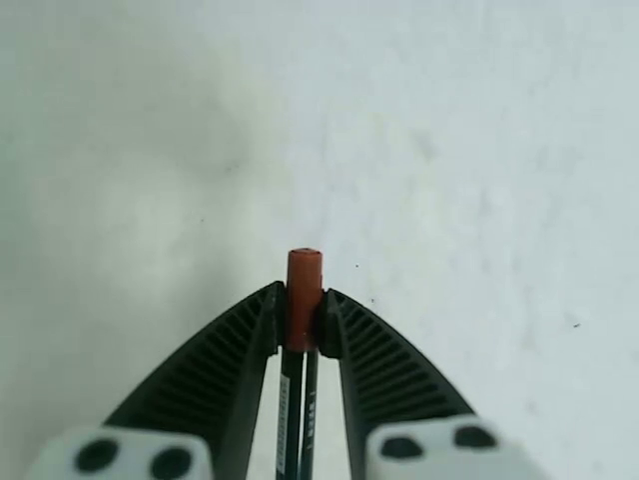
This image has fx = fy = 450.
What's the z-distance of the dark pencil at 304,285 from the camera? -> It's about 13.2 cm away.
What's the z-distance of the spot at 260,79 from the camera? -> It's about 15.7 cm away.
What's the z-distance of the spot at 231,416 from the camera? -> It's about 8.5 cm away.
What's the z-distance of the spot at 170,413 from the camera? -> It's about 8.5 cm away.
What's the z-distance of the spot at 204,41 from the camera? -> It's about 15.4 cm away.
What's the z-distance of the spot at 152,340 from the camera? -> It's about 19.9 cm away.
